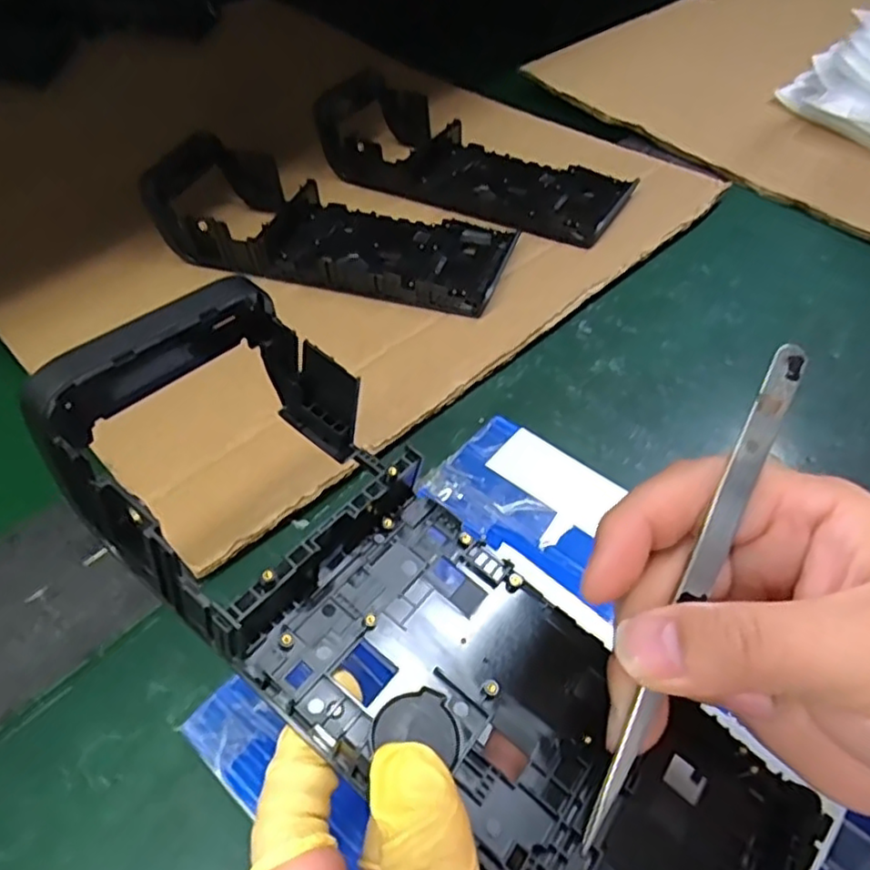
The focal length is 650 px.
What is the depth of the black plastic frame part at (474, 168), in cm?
43.9
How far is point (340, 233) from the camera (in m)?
0.371
